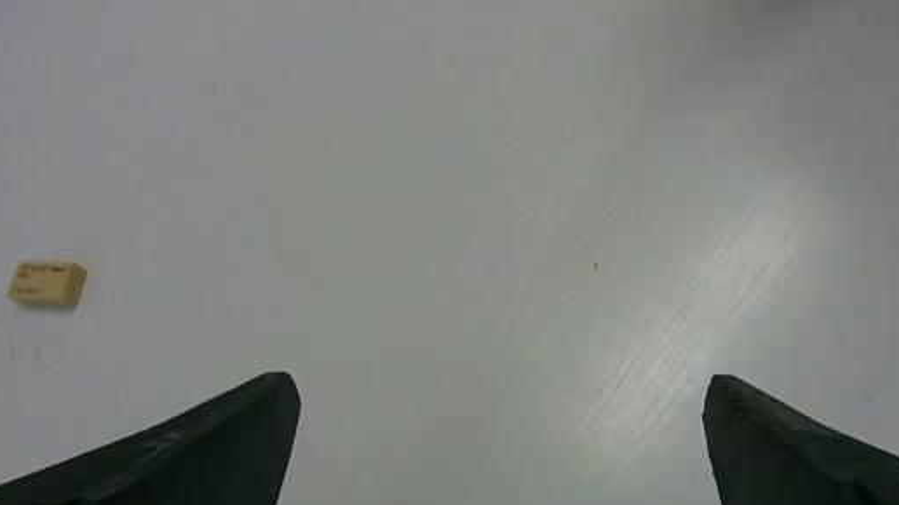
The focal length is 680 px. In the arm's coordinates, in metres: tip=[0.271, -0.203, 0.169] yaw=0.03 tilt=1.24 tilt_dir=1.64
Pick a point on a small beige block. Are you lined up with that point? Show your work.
Small beige block: at (40, 282)
Going straight down, the gripper lands at: (554, 478)
Error right in the image ≈ -0.268 m
Error up in the image ≈ 0.103 m
Image right, in the arm's axes = (cos(yaw), sin(yaw)) = (cos(0.03), sin(0.03)) = (1.000, 0.030)
Image up, in the arm's axes = (-sin(yaw), cos(yaw)) = (-0.030, 1.000)
Move = error right × image right + error up × image up = -0.268 × (1.000, 0.030) + 0.103 × (-0.030, 1.000) = (-0.271, 0.095) m
New position = tip + move = (0.271, -0.203) + (-0.271, 0.095) = (0.000, -0.108) m
Length of the move = √((-0.271)² + 0.095²) = 0.287 m
Lined up (within 0.02 m)? 0.287 ≥ 0.02, so no
